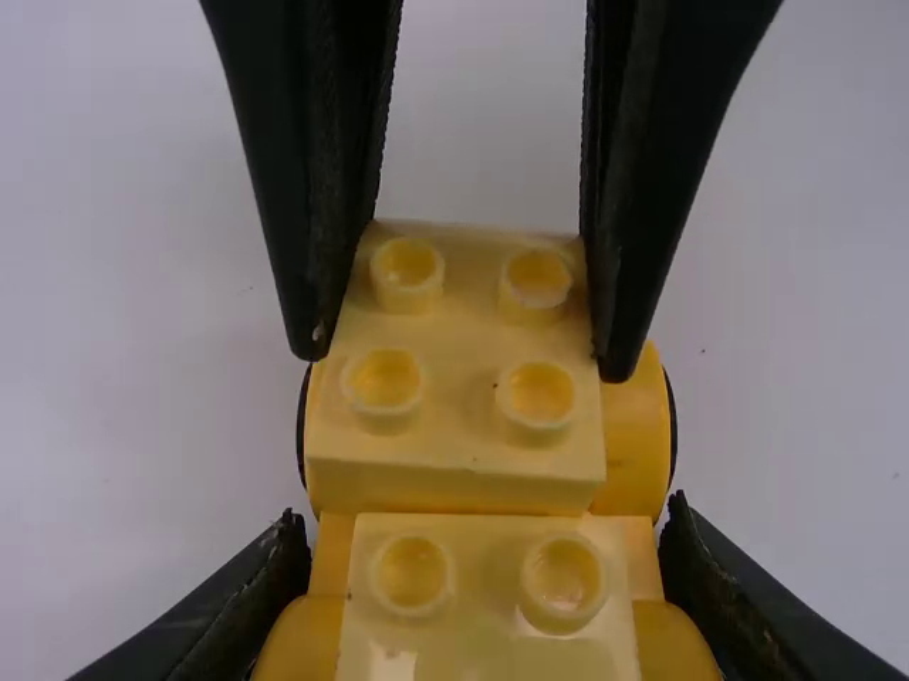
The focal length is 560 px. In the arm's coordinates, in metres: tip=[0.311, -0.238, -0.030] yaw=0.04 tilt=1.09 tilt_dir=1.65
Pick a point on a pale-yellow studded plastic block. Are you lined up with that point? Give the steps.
Pale-yellow studded plastic block: at (455, 441)
Going straight down, the gripper lands at: (469, 546)
Offset right in the picture ≈ 0.001 m
Offset up in the picture ≈ 0.001 m
Picture right, in the arm's axes = (cos(yaw), sin(yaw)) = (cos(0.04), sin(0.04)) = (0.999, 0.040)
Picture up, in the arm's axes = (-sin(yaw), cos(yaw)) = (-0.040, 0.999)
Move = offset right * picture right + offset up * picture up = 0.001 * (0.999, 0.040) + 0.001 * (-0.040, 0.999) = (0.001, 0.001) m
Target = tip + move = (0.311, -0.238) + (0.001, 0.001) = (0.312, -0.237) m
Length of the move = sqrt(0.001^2 + 0.001^2) = 0.001 m
Lined up (within 0.02 m)? 0.001 < 0.02, so yes
